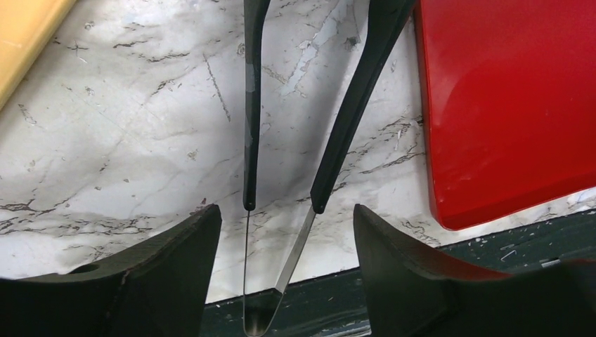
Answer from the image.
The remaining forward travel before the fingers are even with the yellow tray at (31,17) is four centimetres.
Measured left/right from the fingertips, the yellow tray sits nine centimetres to the left.
